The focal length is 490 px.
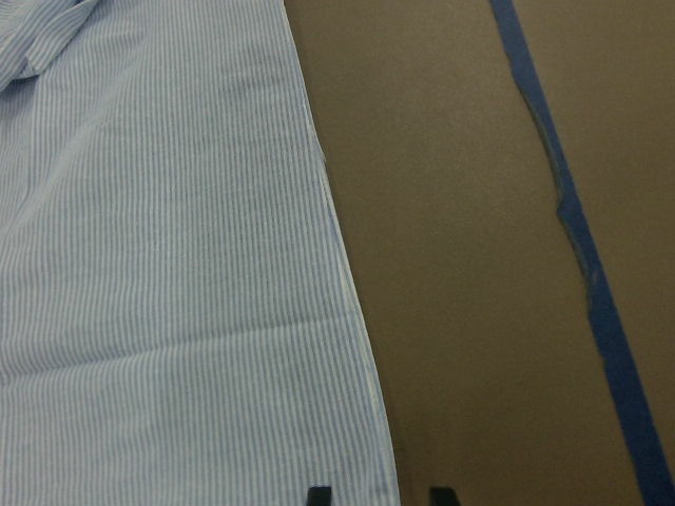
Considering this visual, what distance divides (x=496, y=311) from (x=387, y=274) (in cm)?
4.4

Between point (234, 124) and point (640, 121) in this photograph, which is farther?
point (234, 124)

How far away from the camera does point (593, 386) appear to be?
0.546 feet

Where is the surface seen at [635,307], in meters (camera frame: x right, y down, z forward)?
(0.105, 0.020, 0.172)

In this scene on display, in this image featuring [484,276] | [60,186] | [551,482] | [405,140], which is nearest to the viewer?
[551,482]

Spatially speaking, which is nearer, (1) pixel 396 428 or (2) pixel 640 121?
(1) pixel 396 428

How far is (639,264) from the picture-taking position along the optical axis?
0.581 ft

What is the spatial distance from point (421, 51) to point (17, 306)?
0.220 meters

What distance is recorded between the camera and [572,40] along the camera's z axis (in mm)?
216

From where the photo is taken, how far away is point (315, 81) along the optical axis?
23.9cm

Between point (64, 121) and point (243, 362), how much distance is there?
171mm

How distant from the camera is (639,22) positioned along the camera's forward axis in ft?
0.695

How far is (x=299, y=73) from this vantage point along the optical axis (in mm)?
241

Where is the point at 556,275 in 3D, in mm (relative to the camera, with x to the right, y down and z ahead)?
(81, 9, 182)

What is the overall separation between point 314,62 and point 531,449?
195 mm

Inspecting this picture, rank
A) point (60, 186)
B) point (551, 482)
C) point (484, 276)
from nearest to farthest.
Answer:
point (551, 482) → point (484, 276) → point (60, 186)

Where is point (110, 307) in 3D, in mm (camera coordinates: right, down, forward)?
(-99, 24, 212)

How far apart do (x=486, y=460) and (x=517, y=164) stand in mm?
115

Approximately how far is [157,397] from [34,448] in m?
0.058

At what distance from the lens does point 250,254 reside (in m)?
0.210

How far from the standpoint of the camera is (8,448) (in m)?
0.202

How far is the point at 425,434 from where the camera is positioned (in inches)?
6.79
